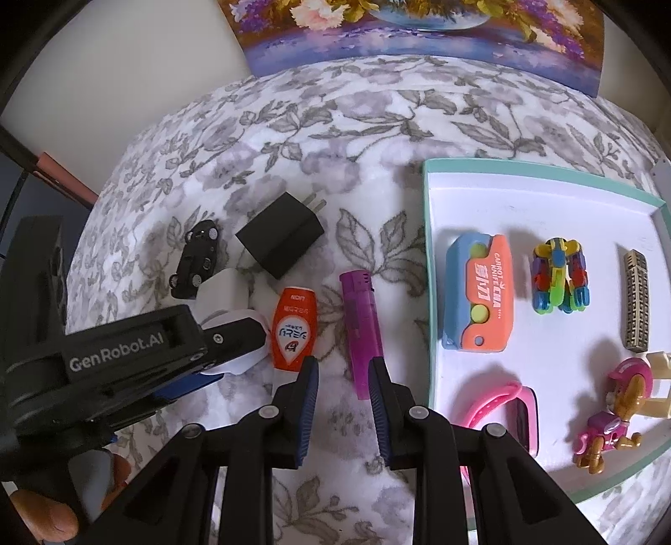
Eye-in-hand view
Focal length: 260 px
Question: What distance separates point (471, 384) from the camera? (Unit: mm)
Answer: It's about 132 mm away.

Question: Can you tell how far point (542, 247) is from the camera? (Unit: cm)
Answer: Roughly 11.7 cm from the viewpoint.

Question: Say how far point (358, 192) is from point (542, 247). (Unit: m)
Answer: That's roughly 0.139 m.

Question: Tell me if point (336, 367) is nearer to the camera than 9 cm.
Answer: no

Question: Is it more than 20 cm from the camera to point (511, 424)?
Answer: no

